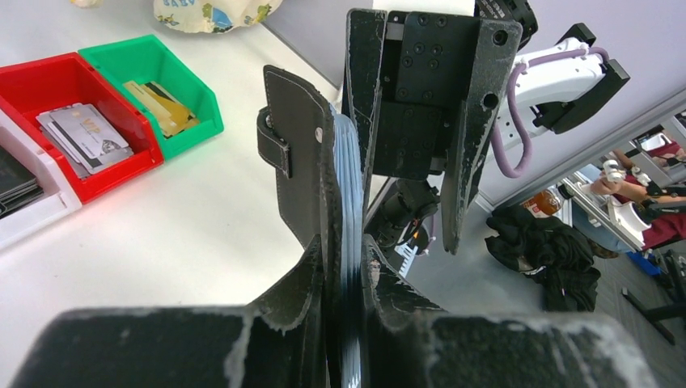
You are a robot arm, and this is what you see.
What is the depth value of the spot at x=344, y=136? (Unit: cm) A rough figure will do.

12 cm.

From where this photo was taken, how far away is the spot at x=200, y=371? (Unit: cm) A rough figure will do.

3 cm.

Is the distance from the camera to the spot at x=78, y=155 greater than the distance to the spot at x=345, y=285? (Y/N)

Y.

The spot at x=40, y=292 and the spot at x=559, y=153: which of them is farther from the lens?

The spot at x=559, y=153.

